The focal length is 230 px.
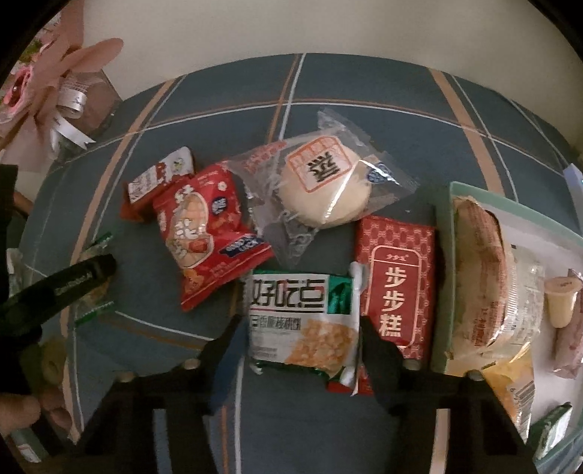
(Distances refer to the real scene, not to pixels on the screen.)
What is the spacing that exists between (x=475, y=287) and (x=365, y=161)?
3.69 inches

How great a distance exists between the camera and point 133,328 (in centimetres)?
14.3

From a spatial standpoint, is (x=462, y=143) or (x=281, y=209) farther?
(x=462, y=143)

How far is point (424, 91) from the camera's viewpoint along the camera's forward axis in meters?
0.21

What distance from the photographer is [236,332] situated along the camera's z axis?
0.10 meters

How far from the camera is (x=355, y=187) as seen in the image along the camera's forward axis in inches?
4.83

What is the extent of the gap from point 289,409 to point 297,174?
140 millimetres

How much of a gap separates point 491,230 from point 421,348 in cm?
8.2

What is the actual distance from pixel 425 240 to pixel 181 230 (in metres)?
0.15

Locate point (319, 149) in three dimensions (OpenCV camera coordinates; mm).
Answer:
(15, -48, 119)

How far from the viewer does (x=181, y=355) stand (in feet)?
0.43

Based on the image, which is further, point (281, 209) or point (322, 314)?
point (281, 209)

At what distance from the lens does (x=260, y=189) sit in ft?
0.43

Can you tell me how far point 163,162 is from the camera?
173 mm

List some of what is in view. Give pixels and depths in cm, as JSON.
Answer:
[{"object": "mint tray", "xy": [443, 219], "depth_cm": 13.1}, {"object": "white-and-green biscuit pack", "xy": [302, 320], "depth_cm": 10.6}]

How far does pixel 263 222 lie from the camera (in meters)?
0.14

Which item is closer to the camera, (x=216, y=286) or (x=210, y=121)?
(x=216, y=286)

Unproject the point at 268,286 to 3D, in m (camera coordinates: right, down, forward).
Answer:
(-0.012, 0.026, 0.119)
